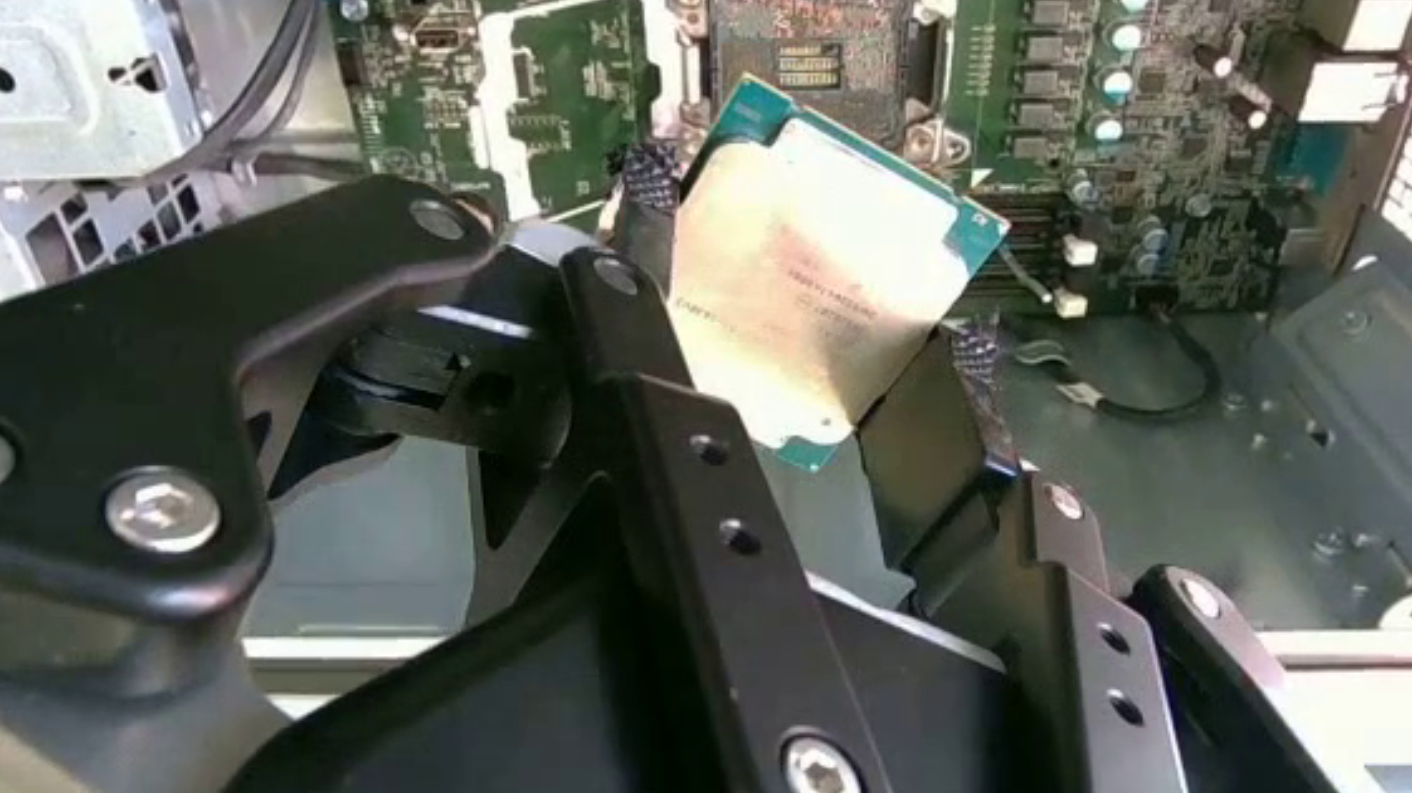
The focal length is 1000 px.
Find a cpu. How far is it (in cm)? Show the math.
Pixel: (816, 265)
Opposite edges: (677, 210), (918, 351)
Size in pixels = sqrt((918 - 677)**2 + (351 - 210)**2) = 279 px
True size ~ 4.1 cm
Distance from the camera = focal length * true size / size in pixels = 1000 * 4.1 / 279 = 14.7 cm
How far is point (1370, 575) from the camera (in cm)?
23.3
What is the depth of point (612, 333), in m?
0.10
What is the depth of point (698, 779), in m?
0.06
